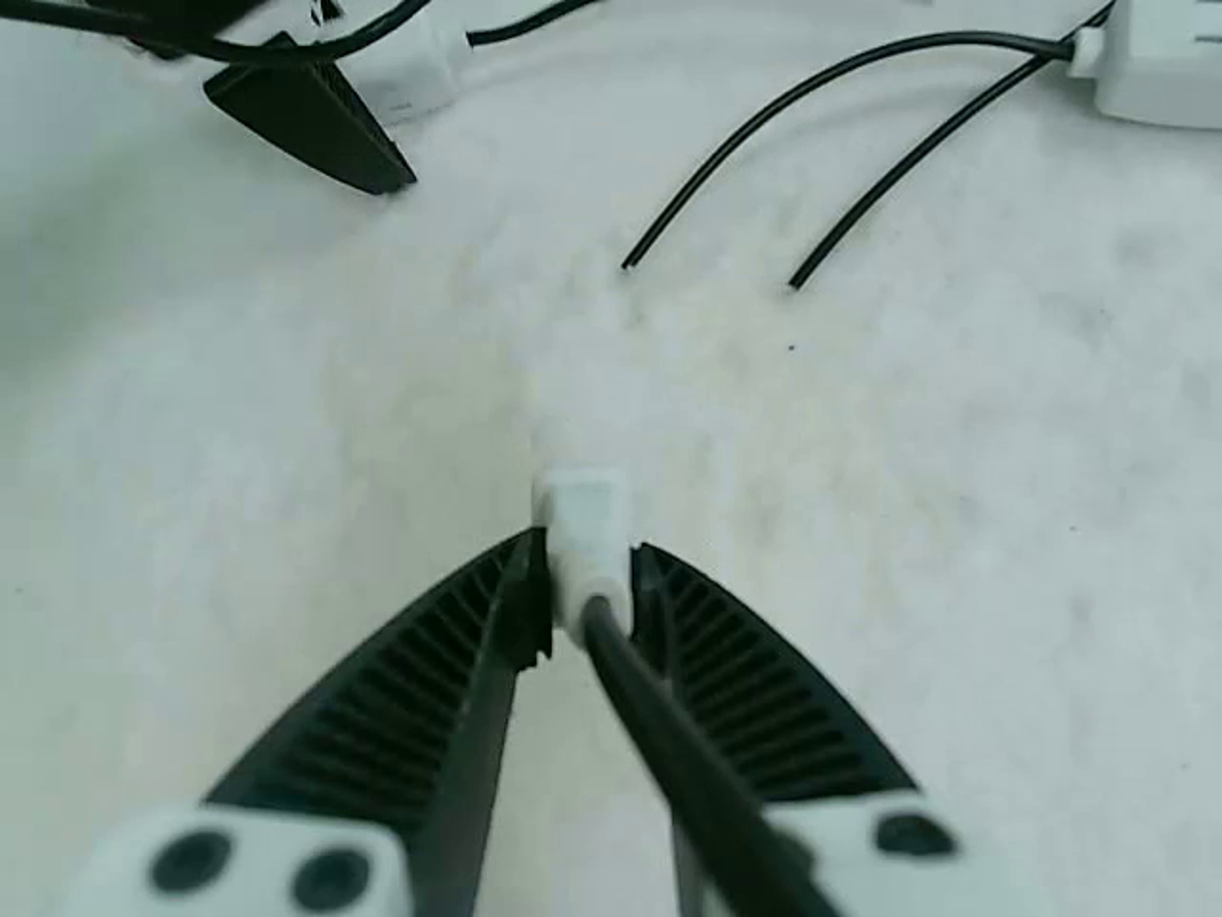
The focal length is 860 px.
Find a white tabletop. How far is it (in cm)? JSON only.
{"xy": [991, 499], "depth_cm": 19.1}
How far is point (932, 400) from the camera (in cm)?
20.2
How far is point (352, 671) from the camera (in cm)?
9.9
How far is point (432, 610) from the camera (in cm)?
11.2
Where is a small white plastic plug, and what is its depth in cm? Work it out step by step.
Pixel: (579, 528)
Edges: (548, 557), (629, 557)
Size in the image = 629 - 548 = 81 px
Actual size: about 1.2 cm
Depth = focal length * actual size / size in the image = 860 * 1.2 / 81 = 12.7 cm
